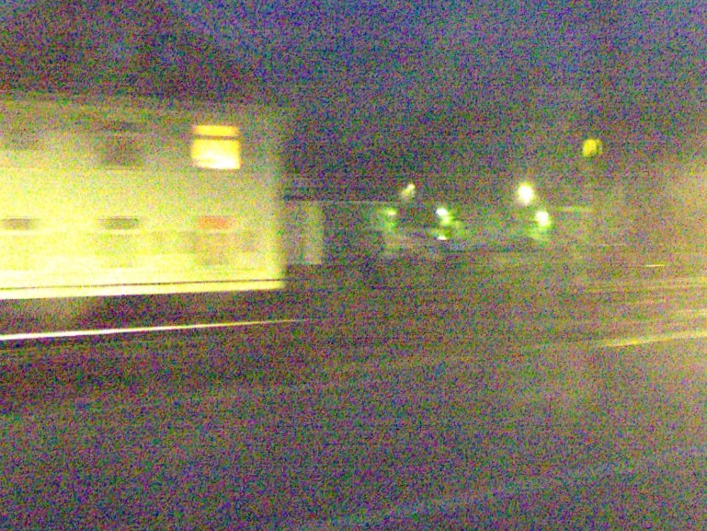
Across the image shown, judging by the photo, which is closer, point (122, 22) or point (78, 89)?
point (78, 89)

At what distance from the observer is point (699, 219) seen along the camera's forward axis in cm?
6593

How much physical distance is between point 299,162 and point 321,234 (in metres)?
3.20

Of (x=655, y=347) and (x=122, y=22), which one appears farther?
(x=122, y=22)

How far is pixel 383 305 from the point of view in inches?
411

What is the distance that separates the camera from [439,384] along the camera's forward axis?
8.19m

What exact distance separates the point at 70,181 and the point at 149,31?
6.84 m

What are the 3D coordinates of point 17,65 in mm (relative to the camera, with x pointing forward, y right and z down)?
(34229, -11895, -6932)

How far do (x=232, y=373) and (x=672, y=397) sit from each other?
436 cm

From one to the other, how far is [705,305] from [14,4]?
99.4 ft

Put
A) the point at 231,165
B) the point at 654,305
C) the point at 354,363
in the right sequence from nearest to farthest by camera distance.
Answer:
the point at 354,363
the point at 654,305
the point at 231,165

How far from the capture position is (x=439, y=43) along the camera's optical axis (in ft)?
86.1

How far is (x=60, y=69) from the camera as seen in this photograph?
34.7 meters

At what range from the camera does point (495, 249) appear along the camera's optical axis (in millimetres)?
55404

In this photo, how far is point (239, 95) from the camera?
3651cm

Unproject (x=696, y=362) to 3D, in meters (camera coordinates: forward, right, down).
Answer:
(9.15, 3.59, 0.98)

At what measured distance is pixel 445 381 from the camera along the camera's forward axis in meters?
8.24

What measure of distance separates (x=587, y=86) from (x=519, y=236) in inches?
1824

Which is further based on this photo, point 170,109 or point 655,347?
point 170,109

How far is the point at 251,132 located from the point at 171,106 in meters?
3.21

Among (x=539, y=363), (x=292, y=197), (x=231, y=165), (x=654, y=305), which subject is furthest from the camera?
(x=292, y=197)

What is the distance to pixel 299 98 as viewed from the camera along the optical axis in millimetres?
37314

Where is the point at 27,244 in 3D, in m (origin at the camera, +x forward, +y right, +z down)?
(34.87, -11.69, -0.78)
